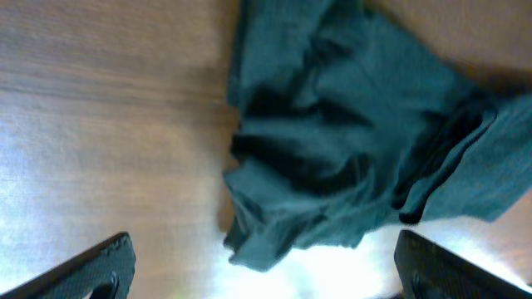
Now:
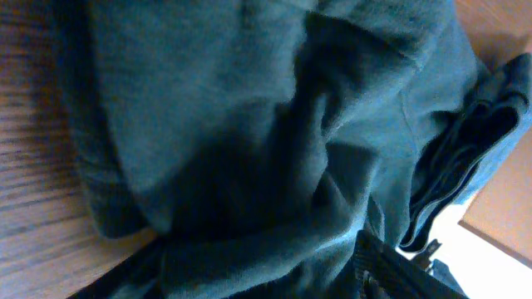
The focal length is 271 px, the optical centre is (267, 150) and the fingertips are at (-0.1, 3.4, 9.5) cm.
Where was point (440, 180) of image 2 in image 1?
[430, 164]
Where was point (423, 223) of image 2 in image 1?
[419, 198]
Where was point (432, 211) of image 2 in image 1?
[428, 189]
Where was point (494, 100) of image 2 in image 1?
[476, 109]
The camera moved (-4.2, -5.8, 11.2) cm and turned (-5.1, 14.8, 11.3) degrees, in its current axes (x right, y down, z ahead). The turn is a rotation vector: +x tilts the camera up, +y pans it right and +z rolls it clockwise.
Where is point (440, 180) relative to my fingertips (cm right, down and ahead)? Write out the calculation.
Match in image 1: (430, 164)
Lens distortion: small
Without the rotation = (430, 164) rotated by (5.1, -14.8, -11.3) degrees = (344, 117)
Shift in x = 344 - 440 = -96 px
Pixels from centre = 344 - 267 = 77 px
Depth = (focal length · move right - pixels from centre · move ahead) / shift = (271 · (-4.2) - 77 · 11.2) / (-96) = (-1138.2 - 862.4) / (-96) = -2000.6 / (-96) = 20.8 cm
Right of the camera ≈ 13.5 cm
Down from the camera ≈ 2.4 cm
From the fingertips = (right, down, depth) - fingertips = (13.5, 2.4, 20.8) - (-0.1, 3.4, 9.5) = (13.6, -1.0, 11.3) cm
Between the fingers? no
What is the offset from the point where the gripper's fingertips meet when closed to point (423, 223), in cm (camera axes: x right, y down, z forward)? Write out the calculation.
Match in image 1: (419, 198)
Lens distortion: small
Without the rotation = (419, 198) rotated by (5.1, -14.8, -11.3) degrees = (340, 149)
Shift in x = 340 - 423 = -83 px
Pixels from centre = 340 - 267 = 73 px
Depth = (focal length · move right - pixels from centre · move ahead) / shift = (271 · (-4.2) - 73 · 11.2) / (-83) = (-1138.2 - 817.6) / (-83) = -1955.8 / (-83) = 23.6 cm
Right of the camera ≈ 13.8 cm
Down from the camera ≈ 6.4 cm
From the fingertips = (right, down, depth) - fingertips = (13.8, 6.4, 23.6) - (-0.1, 3.4, 9.5) = (13.9, 3.0, 14.1) cm
Between the fingers? no
